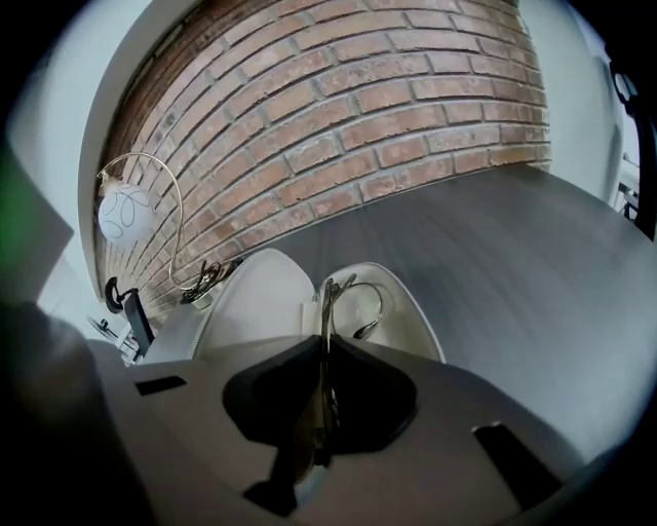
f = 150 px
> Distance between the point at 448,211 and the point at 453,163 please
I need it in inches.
7.4 in
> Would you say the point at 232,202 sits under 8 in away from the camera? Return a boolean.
False
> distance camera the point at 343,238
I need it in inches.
10.8 in
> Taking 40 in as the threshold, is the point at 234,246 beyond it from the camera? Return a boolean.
False
